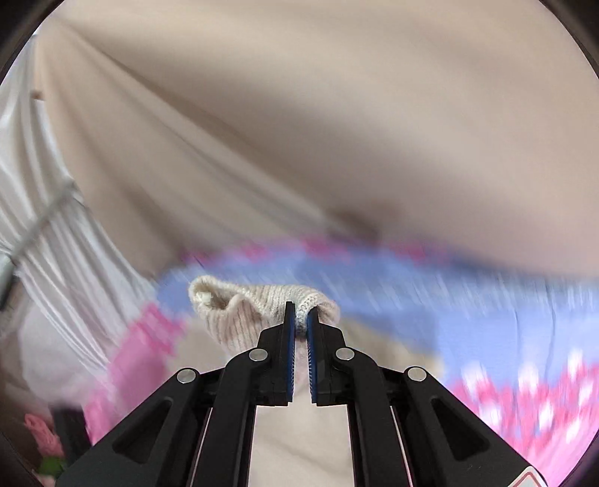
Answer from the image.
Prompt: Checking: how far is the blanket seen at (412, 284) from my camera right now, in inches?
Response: 12.5 in

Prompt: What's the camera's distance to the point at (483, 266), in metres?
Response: 0.274 m

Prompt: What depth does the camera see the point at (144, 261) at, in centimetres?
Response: 57.9 cm

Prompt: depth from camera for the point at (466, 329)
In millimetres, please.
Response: 239 mm

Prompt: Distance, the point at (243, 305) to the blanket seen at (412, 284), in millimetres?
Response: 271 mm

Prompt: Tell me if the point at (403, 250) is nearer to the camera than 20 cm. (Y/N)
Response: N

